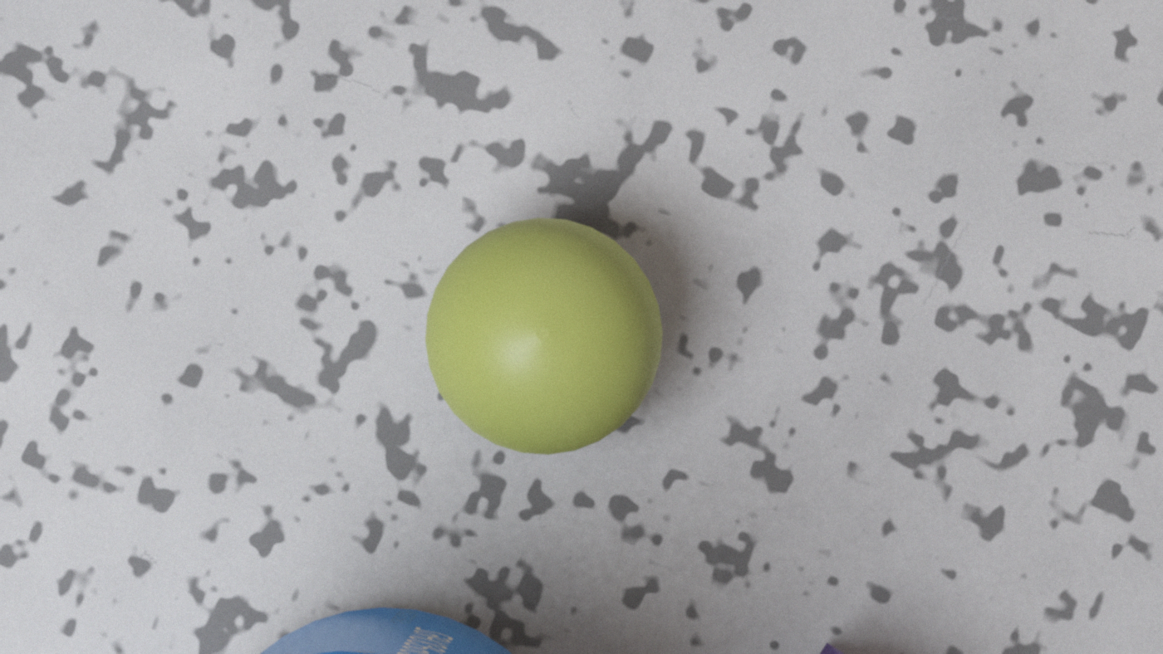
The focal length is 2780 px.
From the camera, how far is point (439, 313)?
0.481 m

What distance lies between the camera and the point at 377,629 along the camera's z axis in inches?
18.04

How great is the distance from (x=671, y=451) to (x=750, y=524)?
0.78 inches

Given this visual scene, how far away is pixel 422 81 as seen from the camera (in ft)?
1.685

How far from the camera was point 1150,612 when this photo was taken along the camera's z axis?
0.511m

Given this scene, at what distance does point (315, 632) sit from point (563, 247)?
78 mm

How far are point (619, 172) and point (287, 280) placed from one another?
65 mm

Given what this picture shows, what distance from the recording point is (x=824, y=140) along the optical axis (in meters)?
0.513

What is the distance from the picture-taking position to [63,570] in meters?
0.511

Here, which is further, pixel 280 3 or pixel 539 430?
pixel 280 3

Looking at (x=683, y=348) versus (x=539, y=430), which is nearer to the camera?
(x=539, y=430)

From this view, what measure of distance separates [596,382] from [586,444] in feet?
0.056

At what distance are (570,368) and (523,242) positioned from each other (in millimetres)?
24

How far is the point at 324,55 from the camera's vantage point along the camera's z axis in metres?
0.514

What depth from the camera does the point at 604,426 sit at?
18.99 inches

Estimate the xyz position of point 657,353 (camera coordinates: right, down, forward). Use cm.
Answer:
(1.3, 0.5, 48.6)

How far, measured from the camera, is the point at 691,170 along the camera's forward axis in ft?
1.683

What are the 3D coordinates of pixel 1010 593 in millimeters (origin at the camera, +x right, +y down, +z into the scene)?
(79, 49, 511)

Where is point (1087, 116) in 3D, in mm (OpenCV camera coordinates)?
(94, -39, 513)
